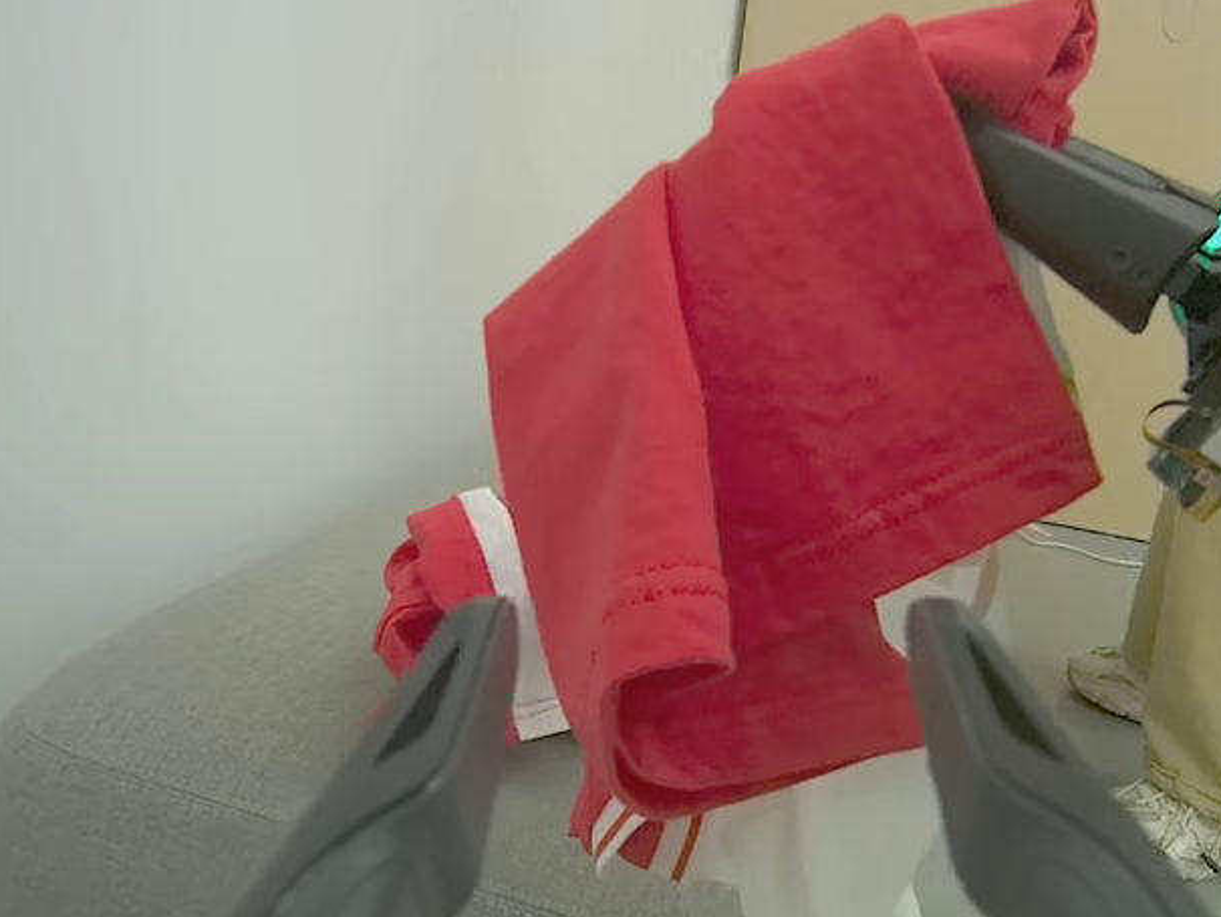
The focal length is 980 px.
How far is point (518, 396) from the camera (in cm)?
23.1
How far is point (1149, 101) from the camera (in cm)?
177.8
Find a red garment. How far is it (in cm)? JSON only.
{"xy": [780, 408], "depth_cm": 21.2}
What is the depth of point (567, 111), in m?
1.353
